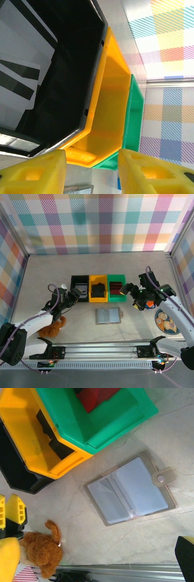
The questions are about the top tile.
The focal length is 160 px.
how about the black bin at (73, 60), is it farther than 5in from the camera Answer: Yep.
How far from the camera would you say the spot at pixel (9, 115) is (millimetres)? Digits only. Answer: 160
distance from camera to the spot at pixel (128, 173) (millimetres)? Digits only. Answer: 73
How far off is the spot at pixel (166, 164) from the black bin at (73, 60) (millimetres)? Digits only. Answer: 155
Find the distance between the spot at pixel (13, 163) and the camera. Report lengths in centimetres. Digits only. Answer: 17.3
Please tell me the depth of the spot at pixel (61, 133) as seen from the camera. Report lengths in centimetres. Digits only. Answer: 15.7
